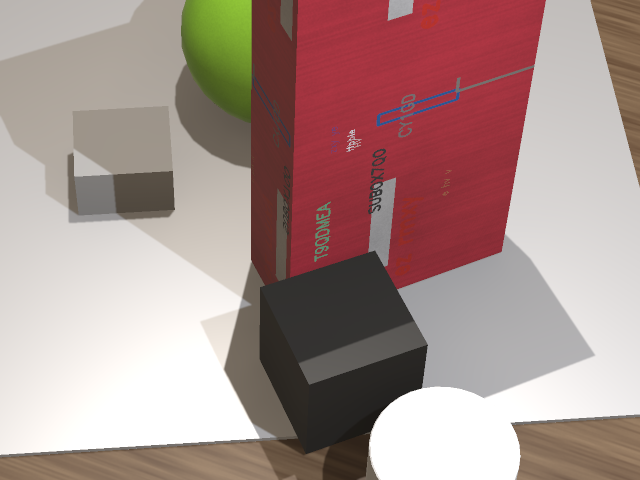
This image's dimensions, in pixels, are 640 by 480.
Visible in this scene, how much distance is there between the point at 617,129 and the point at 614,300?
0.09 metres

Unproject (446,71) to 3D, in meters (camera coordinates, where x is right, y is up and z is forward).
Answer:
(0.041, 0.054, 0.583)

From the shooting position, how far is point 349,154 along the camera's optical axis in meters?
0.59

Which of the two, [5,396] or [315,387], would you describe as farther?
[5,396]

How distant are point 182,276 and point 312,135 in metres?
0.11

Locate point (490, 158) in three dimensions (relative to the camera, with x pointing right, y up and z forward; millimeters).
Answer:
(59, 28, 630)

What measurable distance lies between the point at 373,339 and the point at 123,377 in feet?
0.32

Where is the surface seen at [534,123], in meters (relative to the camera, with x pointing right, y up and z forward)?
(0.085, 0.046, 0.721)

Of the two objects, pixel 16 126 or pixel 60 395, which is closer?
pixel 60 395

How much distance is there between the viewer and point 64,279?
2.185 feet

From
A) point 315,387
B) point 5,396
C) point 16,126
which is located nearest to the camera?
point 315,387

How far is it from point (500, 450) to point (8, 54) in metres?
0.28

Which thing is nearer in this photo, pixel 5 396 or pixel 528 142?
pixel 5 396

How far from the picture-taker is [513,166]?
2.100 feet

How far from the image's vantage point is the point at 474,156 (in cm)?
62.5

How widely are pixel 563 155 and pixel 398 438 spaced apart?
0.17 metres

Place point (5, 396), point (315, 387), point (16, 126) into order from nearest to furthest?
point (315, 387)
point (5, 396)
point (16, 126)

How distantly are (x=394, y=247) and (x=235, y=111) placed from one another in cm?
9.0

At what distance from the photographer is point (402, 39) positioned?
0.56 m

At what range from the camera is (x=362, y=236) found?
2.071ft

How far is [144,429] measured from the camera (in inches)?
24.68

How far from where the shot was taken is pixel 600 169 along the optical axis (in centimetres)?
70.7

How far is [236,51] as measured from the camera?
66.9cm
